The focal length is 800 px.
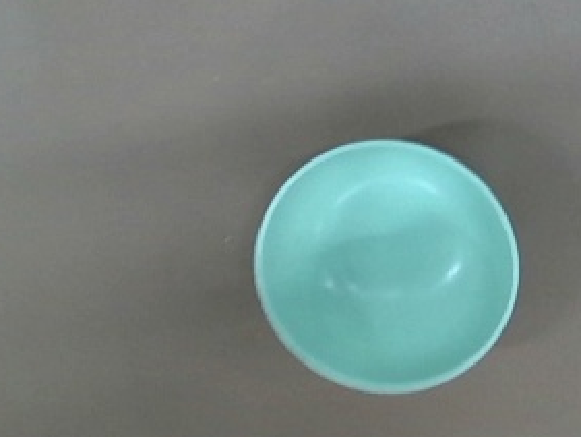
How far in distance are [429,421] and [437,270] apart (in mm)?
101

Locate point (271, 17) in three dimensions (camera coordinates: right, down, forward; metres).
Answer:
(-0.009, -0.109, 0.434)

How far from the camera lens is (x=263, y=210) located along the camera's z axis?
1.532 ft

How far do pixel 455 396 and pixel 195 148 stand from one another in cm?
21.0

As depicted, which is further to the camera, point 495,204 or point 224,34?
point 224,34

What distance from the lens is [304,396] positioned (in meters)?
0.495

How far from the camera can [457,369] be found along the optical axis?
412 mm

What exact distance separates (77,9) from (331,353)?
0.236 metres

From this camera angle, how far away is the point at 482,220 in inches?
16.32

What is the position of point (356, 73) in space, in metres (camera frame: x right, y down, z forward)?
(0.036, -0.079, 0.432)

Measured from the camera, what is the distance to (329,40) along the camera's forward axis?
1.411ft

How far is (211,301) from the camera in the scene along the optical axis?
19.30 inches

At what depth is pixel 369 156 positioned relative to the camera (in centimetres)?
42.4

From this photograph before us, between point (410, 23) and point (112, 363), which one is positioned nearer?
point (410, 23)

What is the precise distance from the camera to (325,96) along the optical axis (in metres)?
0.440

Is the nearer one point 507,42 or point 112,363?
point 507,42

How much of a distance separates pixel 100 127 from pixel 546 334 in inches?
11.10

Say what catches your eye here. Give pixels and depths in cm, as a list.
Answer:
- green bowl [387, 266]: 45.0 cm
